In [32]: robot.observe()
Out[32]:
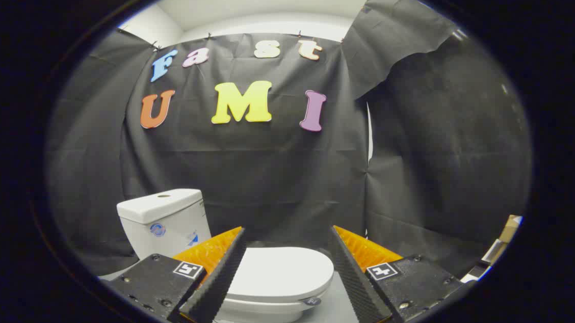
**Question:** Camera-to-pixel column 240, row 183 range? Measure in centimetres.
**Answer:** 104.5 centimetres

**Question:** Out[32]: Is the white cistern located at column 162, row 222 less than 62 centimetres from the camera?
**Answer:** Yes

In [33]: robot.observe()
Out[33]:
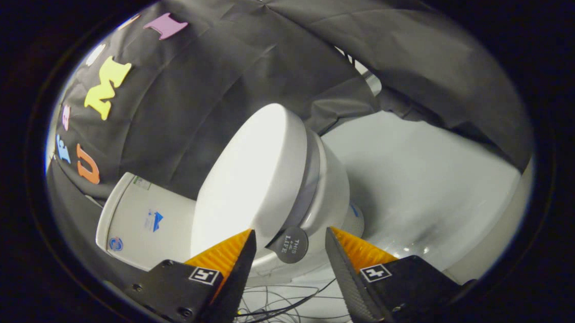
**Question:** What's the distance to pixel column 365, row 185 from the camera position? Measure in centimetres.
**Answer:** 56.3 centimetres

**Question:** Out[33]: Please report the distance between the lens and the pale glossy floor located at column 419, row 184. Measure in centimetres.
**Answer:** 39.8 centimetres

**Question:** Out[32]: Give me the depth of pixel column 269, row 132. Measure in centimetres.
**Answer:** 105.5 centimetres

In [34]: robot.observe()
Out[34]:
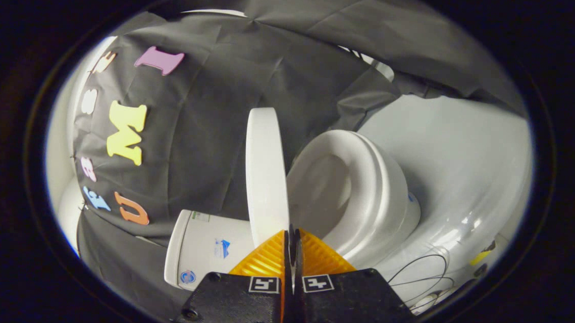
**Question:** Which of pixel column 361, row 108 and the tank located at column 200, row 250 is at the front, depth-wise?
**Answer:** The tank located at column 200, row 250

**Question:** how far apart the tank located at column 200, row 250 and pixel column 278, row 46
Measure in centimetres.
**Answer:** 103.0 centimetres

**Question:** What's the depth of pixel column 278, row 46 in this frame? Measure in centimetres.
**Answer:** 62.5 centimetres

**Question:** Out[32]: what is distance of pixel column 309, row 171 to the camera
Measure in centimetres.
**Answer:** 111.3 centimetres

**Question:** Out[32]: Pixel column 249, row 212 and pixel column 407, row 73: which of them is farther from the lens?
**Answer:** Pixel column 249, row 212

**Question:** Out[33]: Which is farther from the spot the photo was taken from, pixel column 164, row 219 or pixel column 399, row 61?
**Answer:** Pixel column 164, row 219

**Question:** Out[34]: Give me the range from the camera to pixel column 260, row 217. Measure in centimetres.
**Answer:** 13.4 centimetres

